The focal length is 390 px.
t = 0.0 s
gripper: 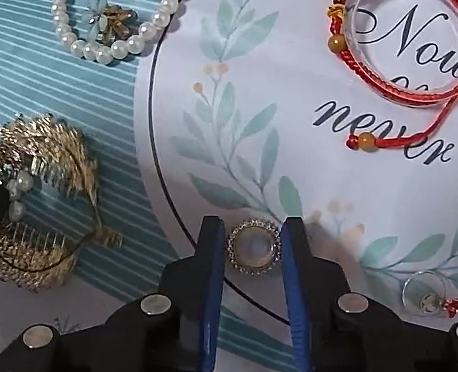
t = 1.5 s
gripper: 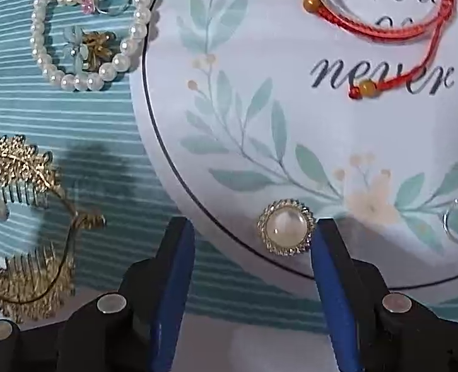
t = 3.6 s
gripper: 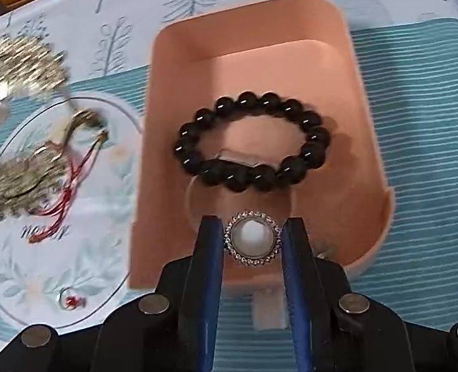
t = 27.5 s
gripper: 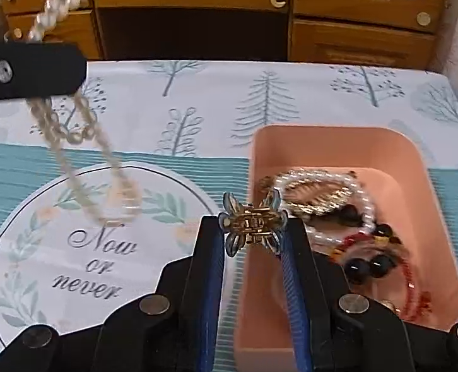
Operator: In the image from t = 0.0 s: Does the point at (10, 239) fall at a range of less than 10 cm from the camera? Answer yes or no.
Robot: No.
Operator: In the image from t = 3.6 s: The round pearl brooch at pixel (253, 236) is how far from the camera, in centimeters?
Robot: The round pearl brooch at pixel (253, 236) sits about 12.6 cm away.
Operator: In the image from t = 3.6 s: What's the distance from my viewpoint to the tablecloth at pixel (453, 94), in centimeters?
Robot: Looks like 22.2 cm.
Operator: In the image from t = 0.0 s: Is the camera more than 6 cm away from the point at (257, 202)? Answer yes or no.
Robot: Yes.
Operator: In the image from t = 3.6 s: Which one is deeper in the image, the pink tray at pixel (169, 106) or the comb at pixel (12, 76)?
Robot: It would be the pink tray.
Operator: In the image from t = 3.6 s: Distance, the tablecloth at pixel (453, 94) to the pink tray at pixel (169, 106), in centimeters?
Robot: Straight line: 19.2 cm.
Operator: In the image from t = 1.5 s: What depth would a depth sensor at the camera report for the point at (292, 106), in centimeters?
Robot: I'd say 13.5 cm.
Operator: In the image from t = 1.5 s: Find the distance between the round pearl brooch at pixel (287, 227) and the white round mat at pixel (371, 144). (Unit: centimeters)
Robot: roughly 4.1 cm
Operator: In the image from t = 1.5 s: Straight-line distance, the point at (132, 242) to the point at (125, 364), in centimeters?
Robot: Roughly 8.3 cm in a straight line.
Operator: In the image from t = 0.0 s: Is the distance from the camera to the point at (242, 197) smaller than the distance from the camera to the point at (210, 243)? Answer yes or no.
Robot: No.
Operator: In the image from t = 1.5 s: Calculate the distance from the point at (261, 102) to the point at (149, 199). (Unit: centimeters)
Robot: 5.7 cm
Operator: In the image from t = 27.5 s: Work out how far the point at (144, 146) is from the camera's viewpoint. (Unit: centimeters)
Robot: Around 36.0 cm.
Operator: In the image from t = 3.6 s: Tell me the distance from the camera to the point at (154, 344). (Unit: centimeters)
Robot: Looks like 7.5 cm.
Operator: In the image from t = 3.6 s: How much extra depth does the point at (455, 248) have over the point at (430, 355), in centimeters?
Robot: Looks like 12.5 cm.
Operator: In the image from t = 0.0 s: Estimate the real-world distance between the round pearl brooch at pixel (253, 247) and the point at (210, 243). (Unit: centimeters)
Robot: The distance is about 2.8 cm.
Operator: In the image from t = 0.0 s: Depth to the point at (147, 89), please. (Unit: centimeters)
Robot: 14.9 cm from the camera.
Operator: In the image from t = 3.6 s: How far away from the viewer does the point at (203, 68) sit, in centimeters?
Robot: It's about 28.3 cm away.
